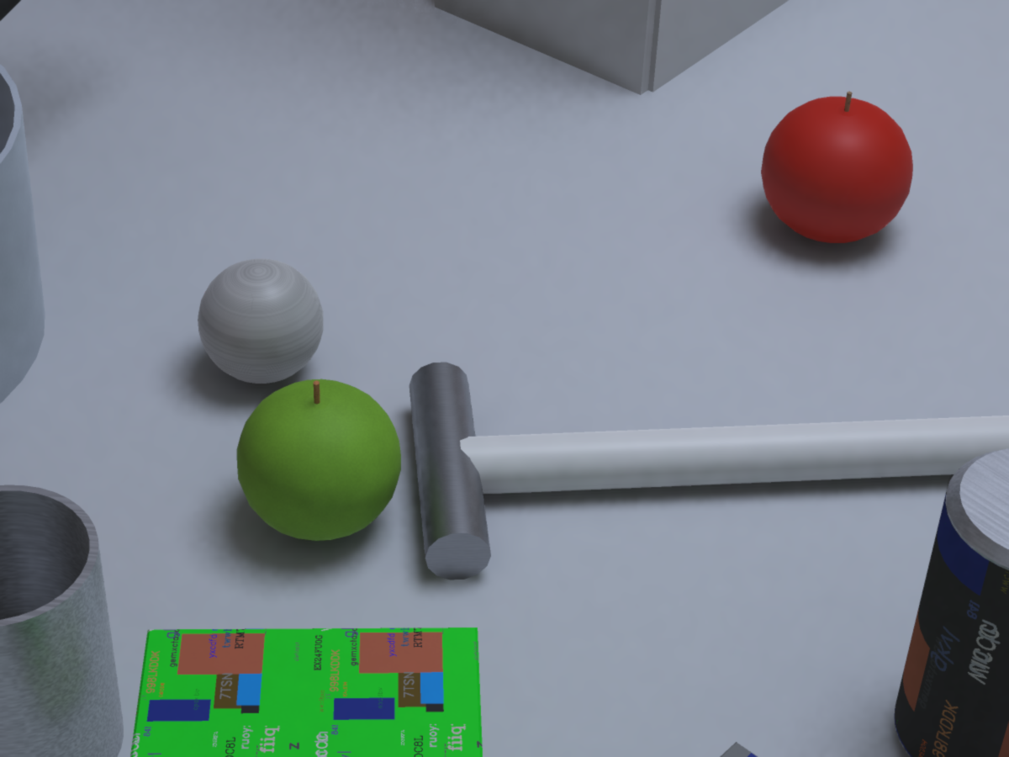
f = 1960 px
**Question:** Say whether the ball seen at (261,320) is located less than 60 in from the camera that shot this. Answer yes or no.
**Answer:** yes

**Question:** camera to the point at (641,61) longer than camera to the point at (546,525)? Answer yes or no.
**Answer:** yes

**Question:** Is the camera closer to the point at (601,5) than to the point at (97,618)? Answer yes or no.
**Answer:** no

